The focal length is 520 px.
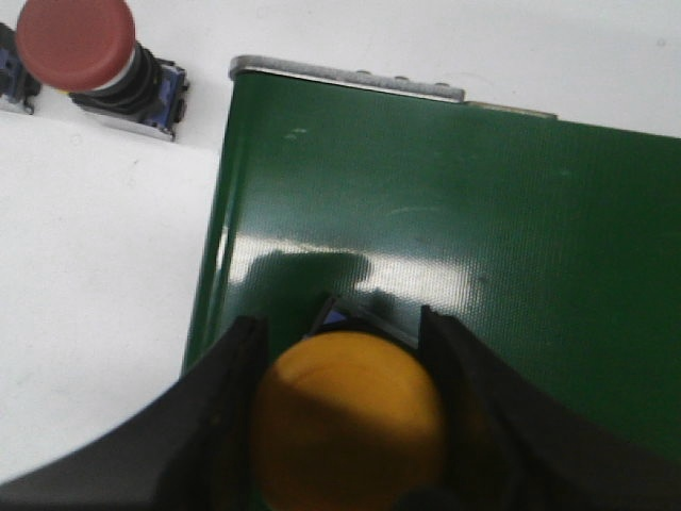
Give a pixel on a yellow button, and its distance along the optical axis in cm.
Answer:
[347,426], 9.9 cm

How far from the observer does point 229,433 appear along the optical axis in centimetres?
8.8

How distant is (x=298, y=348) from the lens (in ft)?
0.357

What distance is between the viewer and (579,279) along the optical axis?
0.173m

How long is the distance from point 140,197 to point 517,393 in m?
0.202

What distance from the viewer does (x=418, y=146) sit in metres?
0.176

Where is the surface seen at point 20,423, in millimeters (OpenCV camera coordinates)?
(-141, 84, 231)

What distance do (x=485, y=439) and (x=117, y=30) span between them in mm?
165

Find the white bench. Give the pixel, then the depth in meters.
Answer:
(95, 277), 0.238 meters

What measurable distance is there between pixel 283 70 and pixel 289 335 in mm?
88

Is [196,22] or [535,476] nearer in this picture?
[535,476]

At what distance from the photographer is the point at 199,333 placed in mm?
170

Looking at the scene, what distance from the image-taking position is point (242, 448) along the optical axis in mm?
99

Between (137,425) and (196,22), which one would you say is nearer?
(137,425)

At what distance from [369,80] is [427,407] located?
0.114 meters

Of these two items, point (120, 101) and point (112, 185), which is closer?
point (120, 101)

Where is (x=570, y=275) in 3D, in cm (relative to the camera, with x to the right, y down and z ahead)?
(7.6, 1.4, 17.3)

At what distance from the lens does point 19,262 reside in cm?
23.7

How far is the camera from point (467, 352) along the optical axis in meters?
0.104
